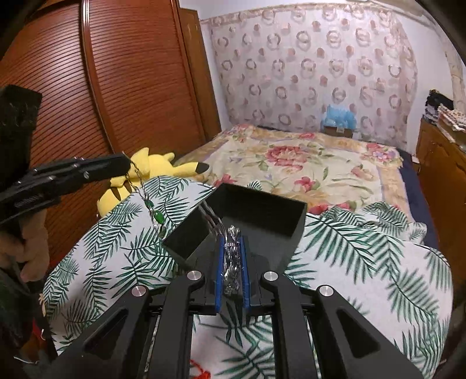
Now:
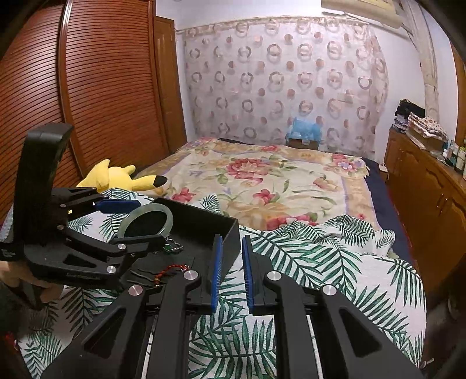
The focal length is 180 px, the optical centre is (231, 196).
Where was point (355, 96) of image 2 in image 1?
[386, 85]
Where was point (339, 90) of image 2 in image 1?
[371, 78]
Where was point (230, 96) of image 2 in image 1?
[263, 84]
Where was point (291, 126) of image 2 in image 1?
[325, 114]
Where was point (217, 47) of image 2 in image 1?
[245, 35]
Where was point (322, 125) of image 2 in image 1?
[356, 113]
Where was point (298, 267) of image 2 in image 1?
[354, 249]
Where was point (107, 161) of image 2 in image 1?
[146, 149]
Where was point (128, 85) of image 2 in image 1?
[161, 75]
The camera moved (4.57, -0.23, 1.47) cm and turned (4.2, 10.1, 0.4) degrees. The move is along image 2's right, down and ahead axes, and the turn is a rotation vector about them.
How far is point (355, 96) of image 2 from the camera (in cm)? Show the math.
In image 1: (386, 85)
Lens distortion: too large to triangulate
Estimated depth: about 126.9 cm
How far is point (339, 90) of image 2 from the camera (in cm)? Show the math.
In image 1: (371, 78)
Lens distortion: too large to triangulate
Estimated depth: about 132.7 cm
